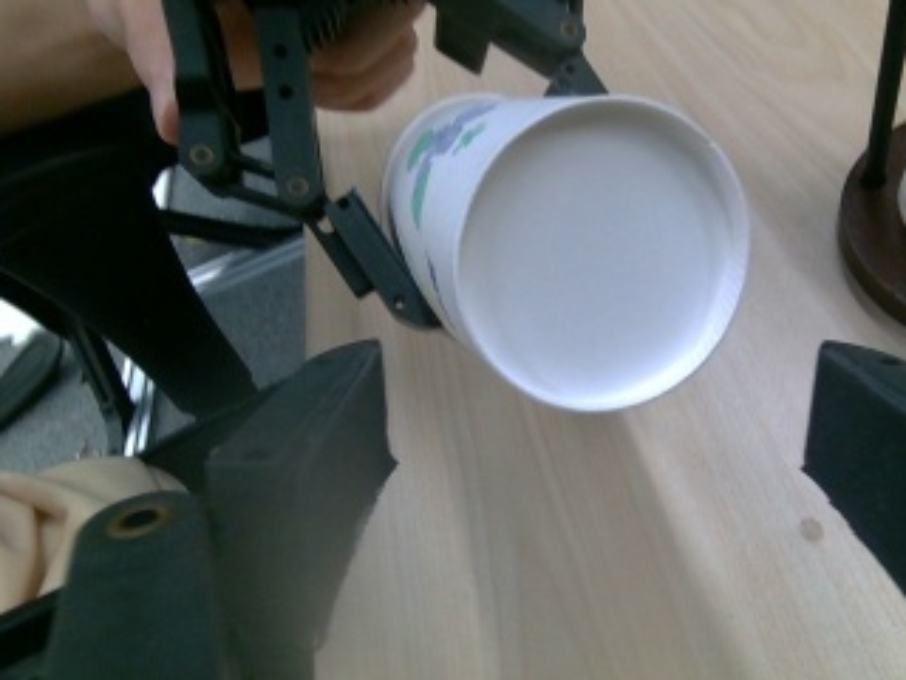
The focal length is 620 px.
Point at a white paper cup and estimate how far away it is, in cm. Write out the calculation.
Position in the image: (562, 199)
Edge pixels: (562, 406), (568, 97)
Span in pixels = √((568 - 562)² + (406 - 97)²) = 309 px
Physical span ≈ 5.0 cm
Depth = focal length · physical span / span in pixels = 620 · 5.0 / 309 = 10.0 cm
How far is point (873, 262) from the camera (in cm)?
19.5
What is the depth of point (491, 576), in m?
0.185
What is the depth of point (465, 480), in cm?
20.5
